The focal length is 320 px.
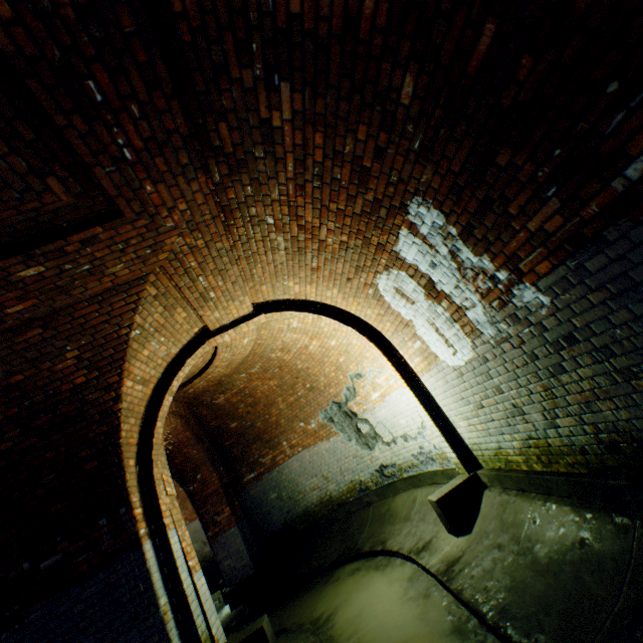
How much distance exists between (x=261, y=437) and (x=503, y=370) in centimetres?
732

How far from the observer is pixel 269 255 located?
4566 millimetres

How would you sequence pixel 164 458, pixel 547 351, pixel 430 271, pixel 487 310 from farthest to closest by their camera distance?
pixel 164 458
pixel 430 271
pixel 487 310
pixel 547 351

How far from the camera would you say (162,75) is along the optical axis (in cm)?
220

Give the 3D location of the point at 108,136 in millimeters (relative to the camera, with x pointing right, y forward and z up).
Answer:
(-1551, 2336, 1347)

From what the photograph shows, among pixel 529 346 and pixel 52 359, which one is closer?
pixel 529 346

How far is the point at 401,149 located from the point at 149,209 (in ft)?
7.66

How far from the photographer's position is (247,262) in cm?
461

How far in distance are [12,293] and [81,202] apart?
3.90 feet

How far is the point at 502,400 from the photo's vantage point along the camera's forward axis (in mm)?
3662

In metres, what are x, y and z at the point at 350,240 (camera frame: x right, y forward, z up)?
(0.36, 4.04, 1.02)

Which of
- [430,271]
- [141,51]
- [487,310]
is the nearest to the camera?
[141,51]

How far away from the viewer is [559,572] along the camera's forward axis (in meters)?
2.85

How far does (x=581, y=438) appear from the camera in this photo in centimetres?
291

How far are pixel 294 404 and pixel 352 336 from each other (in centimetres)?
341

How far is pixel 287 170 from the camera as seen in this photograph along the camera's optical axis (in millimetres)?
3229

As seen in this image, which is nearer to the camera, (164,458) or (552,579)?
(552,579)

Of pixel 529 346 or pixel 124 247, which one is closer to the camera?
pixel 529 346

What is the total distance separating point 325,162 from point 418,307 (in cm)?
216

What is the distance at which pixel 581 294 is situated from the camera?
90.4 inches

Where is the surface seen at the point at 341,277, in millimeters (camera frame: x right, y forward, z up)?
(297, 4879, 663)

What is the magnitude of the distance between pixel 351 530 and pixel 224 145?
809 cm

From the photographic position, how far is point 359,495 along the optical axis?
8.12 meters
